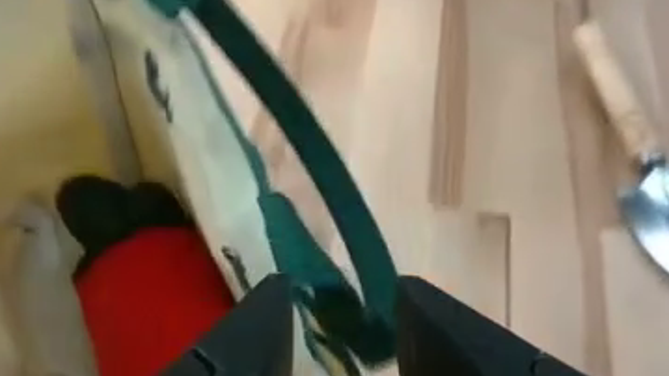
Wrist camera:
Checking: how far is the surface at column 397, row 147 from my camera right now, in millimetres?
339mm

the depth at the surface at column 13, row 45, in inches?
8.0in

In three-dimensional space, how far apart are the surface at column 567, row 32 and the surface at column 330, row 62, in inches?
6.1in

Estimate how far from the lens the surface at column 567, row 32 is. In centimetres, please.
39.7cm

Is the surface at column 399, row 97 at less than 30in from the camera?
yes

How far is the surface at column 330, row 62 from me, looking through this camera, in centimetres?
37.7cm

